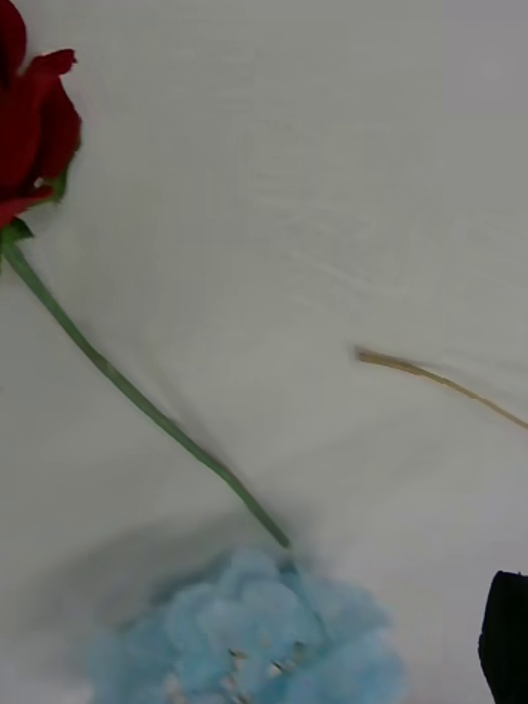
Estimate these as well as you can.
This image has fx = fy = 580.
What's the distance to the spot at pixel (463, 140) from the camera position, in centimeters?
24.6 centimeters
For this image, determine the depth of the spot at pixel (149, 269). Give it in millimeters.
233 millimeters
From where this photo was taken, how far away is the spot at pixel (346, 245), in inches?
10.0 inches
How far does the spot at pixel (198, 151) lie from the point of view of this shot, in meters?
0.214 meters
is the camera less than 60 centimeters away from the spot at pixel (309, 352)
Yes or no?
Yes
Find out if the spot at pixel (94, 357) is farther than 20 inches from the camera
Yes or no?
No
